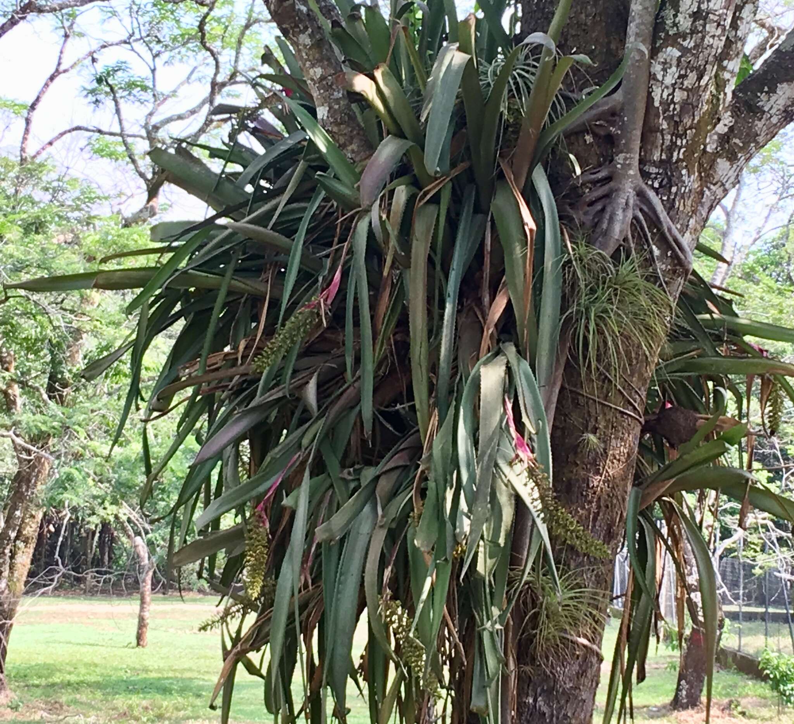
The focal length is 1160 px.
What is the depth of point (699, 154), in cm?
274.1
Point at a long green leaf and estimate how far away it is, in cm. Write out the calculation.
Location: (421, 312)
Edge pixels: (422, 206), (422, 438)
Size in the image = 438 - 206 = 232 px
Real size: about 51.9 cm
Depth = focal length * real size / size in the image = 1160 * 51.9 / 232 = 259.5 cm
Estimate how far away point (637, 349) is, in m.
2.66
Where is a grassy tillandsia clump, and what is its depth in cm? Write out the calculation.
Location: (612, 309)
Edge pixels: (601, 251), (617, 382)
Size in the image = sqrt((617 - 601)^2 + (382 - 251)^2) = 132 px
Real size: about 30.0 cm
Depth = focal length * real size / size in the image = 1160 * 30.0 / 132 = 263.6 cm
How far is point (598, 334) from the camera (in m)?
2.63
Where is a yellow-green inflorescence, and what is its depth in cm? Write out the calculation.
Location: (409, 645)
Edge pixels: (383, 599), (437, 698)
Size in the image = sqrt((437 - 383)^2 + (698 - 599)^2) = 113 px
Real size: about 24.2 cm
Depth = focal length * real size / size in the image = 1160 * 24.2 / 113 = 248.4 cm
